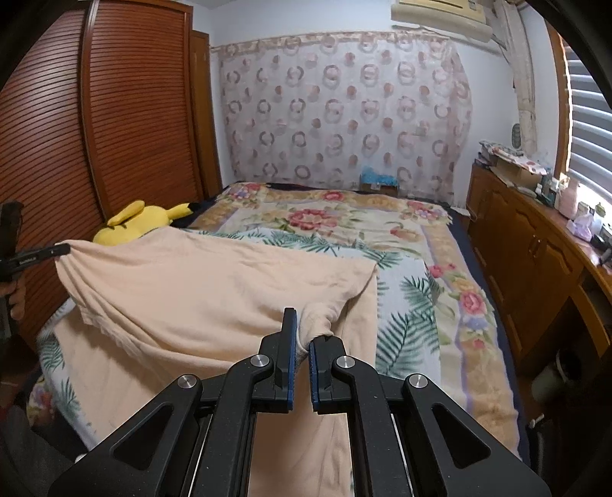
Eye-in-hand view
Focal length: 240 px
<question>Which one's nearer, the spot at pixel (235, 167) or the spot at pixel (370, 132)?</question>
<answer>spot at pixel (370, 132)</answer>
<question>Guess how far the spot at pixel (440, 82) is from the lens. Give it in meters. Round it. Number only.</question>
<answer>1.3</answer>
<question>Tell me how far into the scene the spot at pixel (444, 112) sits, measured from the camera. Give it in meters. Round it. Number only.</question>
<answer>1.4</answer>
<question>how far the spot at pixel (354, 124) from the spot at pixel (235, 167)
Give it in meters. Round it. Number only.</question>
<answer>1.3</answer>
<question>how far away is the spot at pixel (354, 124) from the camera in this shot
Give it in meters. Round it. Number only.</question>
<answer>1.8</answer>
